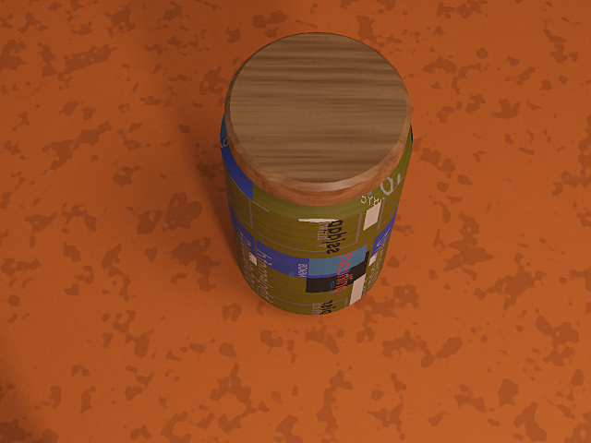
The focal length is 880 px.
1. Determine the distance from the jar at (314,168) to the spot at (292,253).
(a) 0.104 m
(b) 0.052 m
b
2. Tell me how far into the scene the jar at (314,168) sits, measured from the camera.
(a) 0.175 m
(b) 0.292 m
b
3. Nearer to camera: the spot at (201,365), or the spot at (292,253)?
(a) the spot at (292,253)
(b) the spot at (201,365)
a
4. Which of the two, the spot at (186,309) or the spot at (0,9), is further from the camera?
(a) the spot at (0,9)
(b) the spot at (186,309)
a
